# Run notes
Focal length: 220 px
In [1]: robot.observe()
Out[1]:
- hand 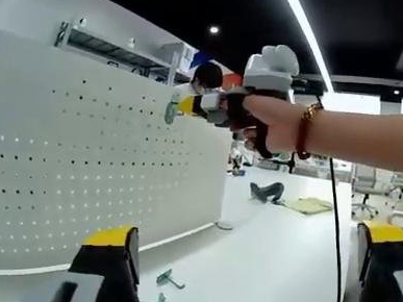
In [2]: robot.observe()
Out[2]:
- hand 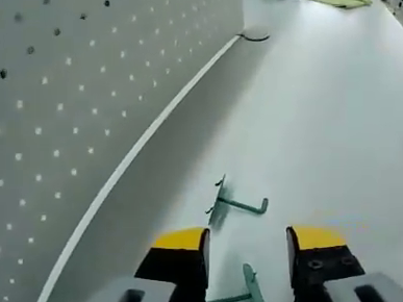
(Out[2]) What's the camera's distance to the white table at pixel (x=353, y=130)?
19.9 centimeters

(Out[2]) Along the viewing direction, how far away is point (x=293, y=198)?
17.2 centimeters

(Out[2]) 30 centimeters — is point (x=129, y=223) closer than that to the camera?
yes

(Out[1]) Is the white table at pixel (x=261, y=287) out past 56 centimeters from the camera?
no

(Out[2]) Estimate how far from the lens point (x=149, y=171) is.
22.3 centimeters

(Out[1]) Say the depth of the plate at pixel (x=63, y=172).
31.1 centimeters

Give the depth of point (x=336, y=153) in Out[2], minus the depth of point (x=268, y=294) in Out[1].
-15.5 centimeters

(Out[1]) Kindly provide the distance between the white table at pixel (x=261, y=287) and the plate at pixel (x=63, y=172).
41.0 centimeters

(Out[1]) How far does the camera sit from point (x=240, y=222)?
72.3 centimeters

